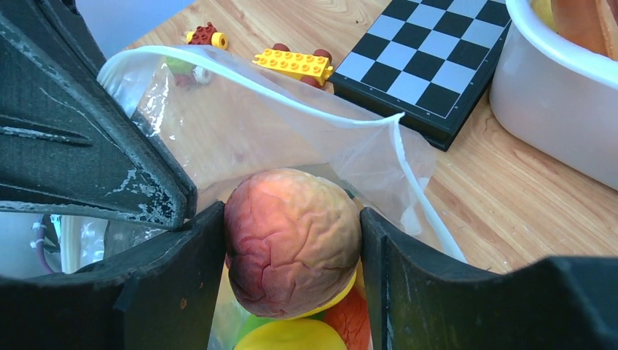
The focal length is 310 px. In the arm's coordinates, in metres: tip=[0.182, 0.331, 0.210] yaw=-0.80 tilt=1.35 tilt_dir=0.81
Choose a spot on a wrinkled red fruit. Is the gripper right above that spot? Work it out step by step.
Wrinkled red fruit: at (291, 233)
Going straight down, the gripper lands at: (293, 211)
Offset right in the image ~ 0.007 m
Offset up in the image ~ -0.019 m
Image right, in the arm's axes = (cos(yaw), sin(yaw)) = (cos(-0.80), sin(-0.80)) = (0.697, -0.717)
Image up, in the arm's axes = (-sin(yaw), cos(yaw)) = (0.717, 0.697)
Move = offset right * image right + offset up * image up = 0.007 * (0.697, -0.717) + (-0.019) * (0.717, 0.697) = (-0.009, -0.018) m
New position = tip + move = (0.182, 0.331) + (-0.009, -0.018) = (0.173, 0.313) m
Distance to move = sqrt((-0.009)**2 + (-0.018)**2) = 0.02012 m
Lined up (within 0.02 m)? 0.02012 >= 0.02, so no
